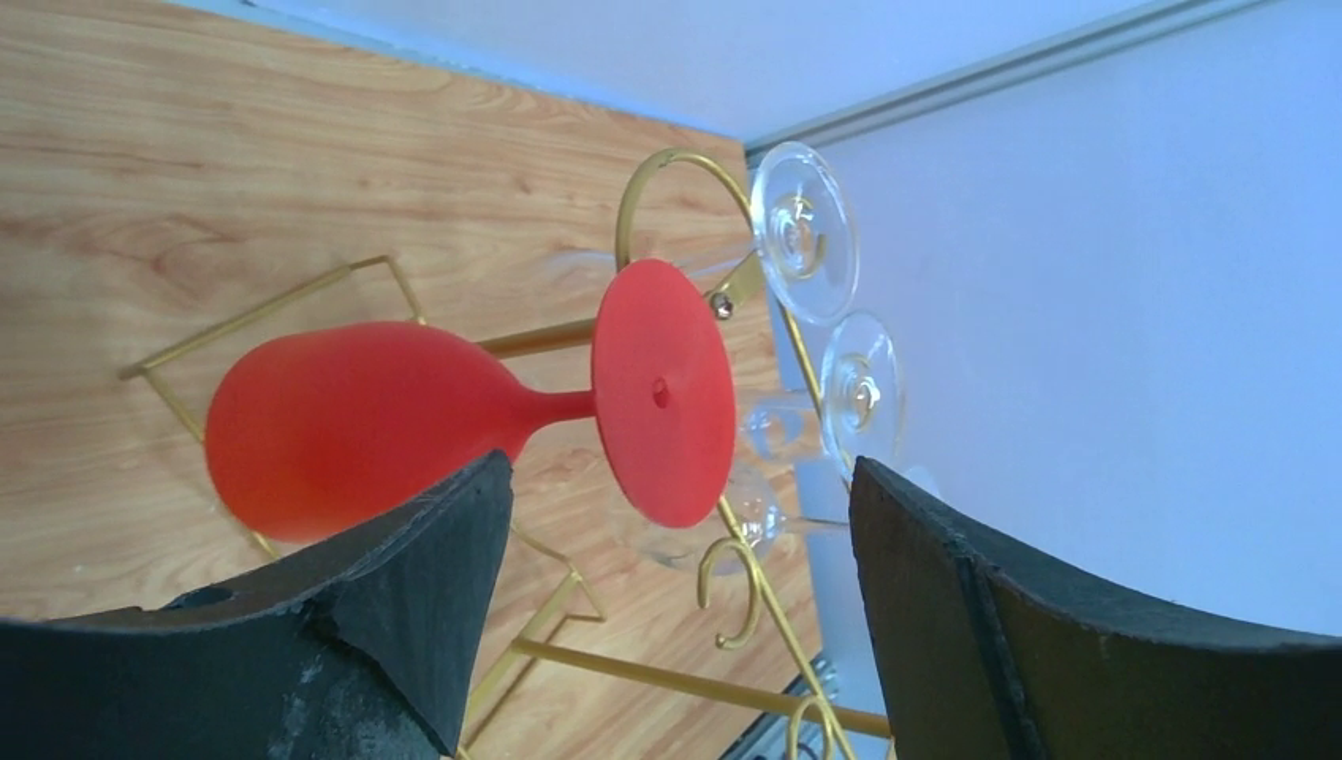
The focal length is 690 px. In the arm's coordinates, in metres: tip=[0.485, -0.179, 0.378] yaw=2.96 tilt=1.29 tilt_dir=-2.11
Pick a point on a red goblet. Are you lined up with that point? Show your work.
Red goblet: pixel (361, 407)
Spot straight below the gripper: (158, 506)
Offset right in the image ≈ -0.016 m, after correcting for the viewing angle (in raw pixels, the point is right of the landing spot)
Offset up in the image ≈ 0.023 m
Image right, in the arm's axes = (cos(yaw), sin(yaw)) = (cos(2.96), sin(2.96)) = (-0.984, 0.181)
Image up, in the arm's axes = (-sin(yaw), cos(yaw)) = (-0.181, -0.984)
Move = offset right · image right + offset up · image up = -0.016 · (-0.984, 0.181) + 0.023 · (-0.181, -0.984) = (0.012, -0.026) m
New position = tip + move = (0.485, -0.179) + (0.012, -0.026) = (0.497, -0.205) m
Length of the move = √(0.012² + (-0.026)²) = 0.029 m
Lined up (within 0.02 m)? 0.029 ≥ 0.02, so no
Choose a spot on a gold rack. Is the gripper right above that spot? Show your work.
Gold rack: pixel (534, 648)
Spot straight below the gripper: (158, 506)
Offset right in the image ≈ 0.220 m
Offset up in the image ≈ -0.089 m
Image right, in the arm's axes = (cos(yaw), sin(yaw)) = (cos(2.96), sin(2.96)) = (-0.984, 0.181)
Image up, in the arm's axes = (-sin(yaw), cos(yaw)) = (-0.181, -0.984)
Move = offset right · image right + offset up · image up = 0.220 · (-0.984, 0.181) + (-0.089) · (-0.181, -0.984) = (-0.200, 0.127) m
New position = tip + move = (0.485, -0.179) + (-0.200, 0.127) = (0.285, -0.052) m
Length of the move = √((-0.200)² + 0.127²) = 0.237 m
Lined up (within 0.02 m)? 0.237 ≥ 0.02, so no
